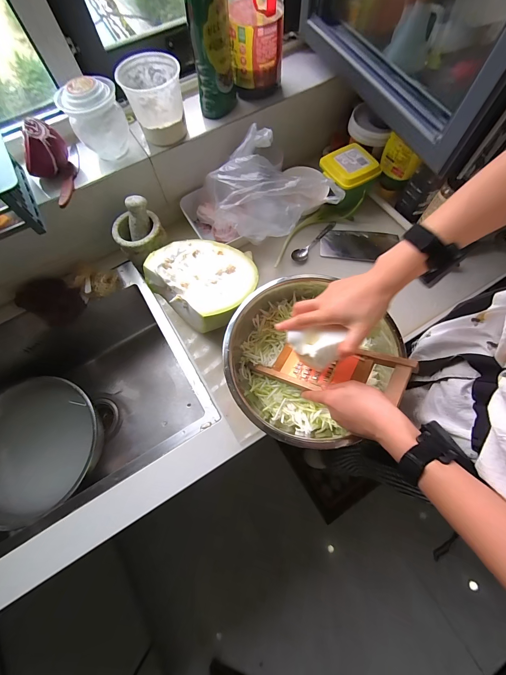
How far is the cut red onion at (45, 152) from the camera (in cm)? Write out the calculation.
Edges: (40, 120), (40, 178)
Physical span ≈ 11.0 cm
Span in pixels = 178 − 120 = 58 px
Focal length ≈ 280 px
Depth = focal length × physical span ÷ span in pixels = 280 × 11.0 ÷ 58 = 53.1 cm
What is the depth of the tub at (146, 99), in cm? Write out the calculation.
Edges: (155, 51), (155, 146)
Physical span ≈ 18.8 cm
Span in pixels = 146 − 51 = 95 px
Depth = focal length × physical span ÷ span in pixels = 280 × 18.8 ÷ 95 = 55.4 cm
